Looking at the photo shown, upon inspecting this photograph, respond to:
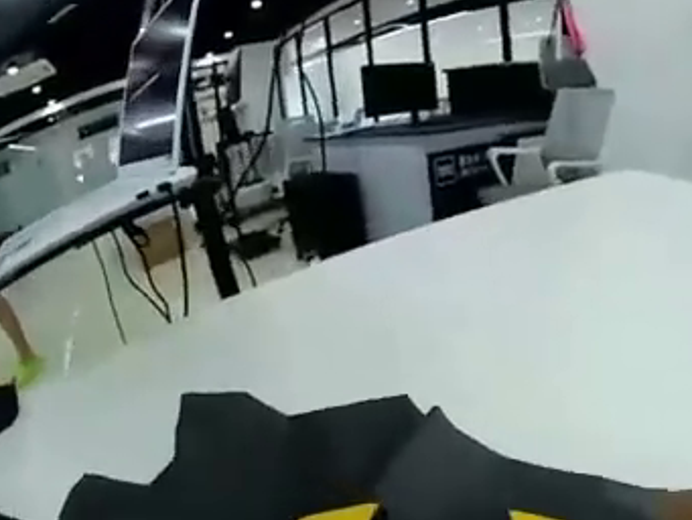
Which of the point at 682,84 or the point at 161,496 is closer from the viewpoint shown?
the point at 161,496

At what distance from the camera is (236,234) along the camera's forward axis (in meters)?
3.743

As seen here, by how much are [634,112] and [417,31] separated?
2.745 m

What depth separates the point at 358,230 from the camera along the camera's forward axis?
2555 millimetres

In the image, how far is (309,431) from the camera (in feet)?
0.708

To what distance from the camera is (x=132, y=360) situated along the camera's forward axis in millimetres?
350

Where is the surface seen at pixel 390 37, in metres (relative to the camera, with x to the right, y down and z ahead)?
(0.385, -2.514, 4.355)

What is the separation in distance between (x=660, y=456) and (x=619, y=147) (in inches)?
99.22

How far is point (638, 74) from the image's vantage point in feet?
6.064

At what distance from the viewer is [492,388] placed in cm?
23.0

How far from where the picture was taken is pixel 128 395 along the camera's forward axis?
296mm

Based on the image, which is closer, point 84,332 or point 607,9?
point 607,9

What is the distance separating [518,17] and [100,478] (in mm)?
3891

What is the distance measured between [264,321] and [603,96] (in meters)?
1.905

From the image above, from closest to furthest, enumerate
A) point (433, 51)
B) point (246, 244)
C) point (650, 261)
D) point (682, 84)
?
1. point (650, 261)
2. point (682, 84)
3. point (246, 244)
4. point (433, 51)

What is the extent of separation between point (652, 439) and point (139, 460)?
29.3 cm

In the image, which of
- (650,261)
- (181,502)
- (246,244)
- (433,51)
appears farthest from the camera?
(433,51)

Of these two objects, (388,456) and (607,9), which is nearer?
(388,456)

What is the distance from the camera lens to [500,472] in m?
0.159

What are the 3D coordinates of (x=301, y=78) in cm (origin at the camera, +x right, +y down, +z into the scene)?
(-72.5, -260.3, 576.4)

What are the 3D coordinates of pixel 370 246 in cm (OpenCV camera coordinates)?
(2.9, -1.6, 50.7)

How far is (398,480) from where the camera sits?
6.68 inches

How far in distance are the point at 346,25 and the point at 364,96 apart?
3.041m
